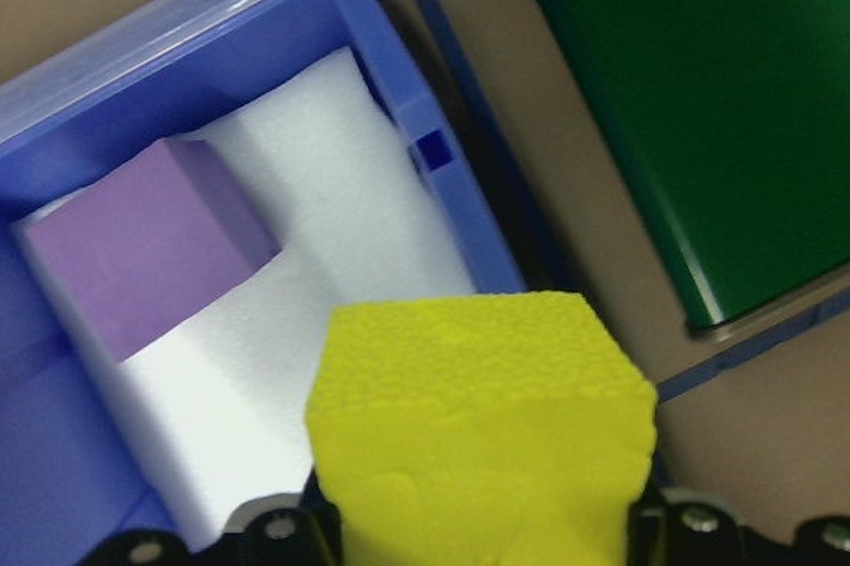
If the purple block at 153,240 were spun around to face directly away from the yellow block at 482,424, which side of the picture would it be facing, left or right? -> left
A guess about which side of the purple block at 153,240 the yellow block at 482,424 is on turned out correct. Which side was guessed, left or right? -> right
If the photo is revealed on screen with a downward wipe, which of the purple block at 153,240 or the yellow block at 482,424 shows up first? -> the purple block
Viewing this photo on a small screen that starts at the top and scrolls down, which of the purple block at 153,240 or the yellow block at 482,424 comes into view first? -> the purple block
